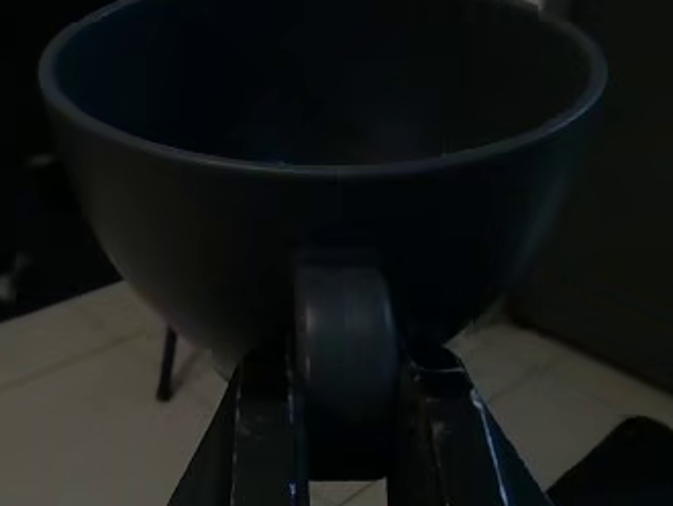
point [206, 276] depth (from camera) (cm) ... 10.3
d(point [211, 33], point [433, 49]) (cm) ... 4.7
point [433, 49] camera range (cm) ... 17.2
